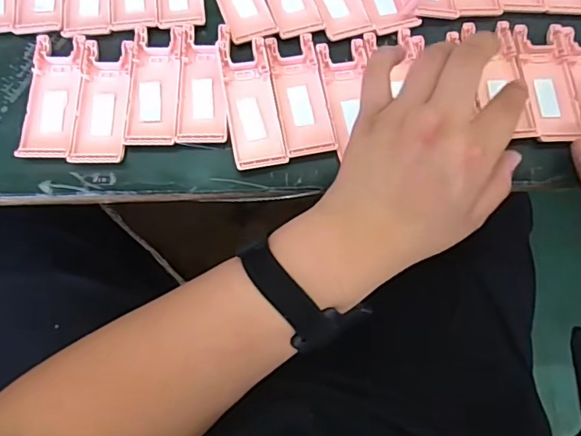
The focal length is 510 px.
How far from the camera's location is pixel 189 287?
0.347m

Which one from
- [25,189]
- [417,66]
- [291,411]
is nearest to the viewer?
[417,66]

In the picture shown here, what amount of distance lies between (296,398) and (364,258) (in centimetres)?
17.8

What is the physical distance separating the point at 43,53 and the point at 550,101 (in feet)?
1.350

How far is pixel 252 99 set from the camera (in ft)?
1.298

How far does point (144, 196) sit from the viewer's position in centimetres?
38.7

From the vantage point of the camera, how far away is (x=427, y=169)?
12.14 inches

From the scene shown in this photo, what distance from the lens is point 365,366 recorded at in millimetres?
486

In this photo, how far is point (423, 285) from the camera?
0.489 metres

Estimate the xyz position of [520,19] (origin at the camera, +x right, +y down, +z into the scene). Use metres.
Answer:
(0.194, -0.168, 0.421)

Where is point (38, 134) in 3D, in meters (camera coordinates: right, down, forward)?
(-0.194, -0.065, 0.384)

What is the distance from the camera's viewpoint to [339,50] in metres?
0.411

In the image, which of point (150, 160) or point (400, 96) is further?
point (150, 160)

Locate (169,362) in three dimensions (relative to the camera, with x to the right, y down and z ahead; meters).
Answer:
(-0.075, 0.087, 0.328)

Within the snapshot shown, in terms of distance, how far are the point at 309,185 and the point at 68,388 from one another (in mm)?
207

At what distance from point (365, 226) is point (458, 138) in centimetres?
7.7

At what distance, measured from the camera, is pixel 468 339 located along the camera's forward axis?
1.579 ft

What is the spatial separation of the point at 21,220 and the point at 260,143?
28.0 cm

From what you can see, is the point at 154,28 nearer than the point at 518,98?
No

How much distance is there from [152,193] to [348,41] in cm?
20.1

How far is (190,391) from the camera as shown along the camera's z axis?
0.327 m

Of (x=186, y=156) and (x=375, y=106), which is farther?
(x=186, y=156)

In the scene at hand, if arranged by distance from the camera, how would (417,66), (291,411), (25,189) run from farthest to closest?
1. (291,411)
2. (25,189)
3. (417,66)
